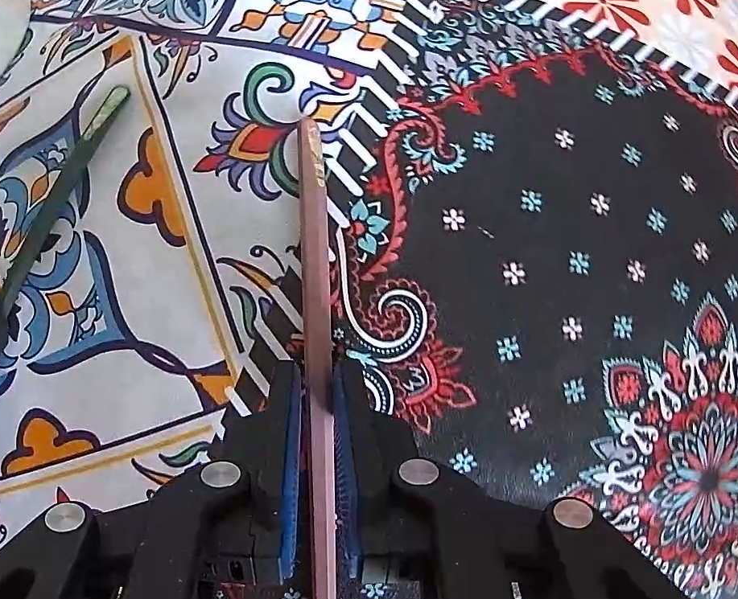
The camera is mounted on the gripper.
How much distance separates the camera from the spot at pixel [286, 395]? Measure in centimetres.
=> Approx. 10.4 cm.
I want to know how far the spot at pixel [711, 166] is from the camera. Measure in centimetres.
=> Approx. 13.8 cm.
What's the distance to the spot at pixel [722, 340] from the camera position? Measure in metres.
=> Approx. 0.128 m.
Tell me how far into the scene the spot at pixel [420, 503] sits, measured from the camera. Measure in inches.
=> Approx. 3.1 in.
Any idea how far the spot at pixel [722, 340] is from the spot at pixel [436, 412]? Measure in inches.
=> Approx. 3.7 in.
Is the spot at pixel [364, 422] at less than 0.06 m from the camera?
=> No.
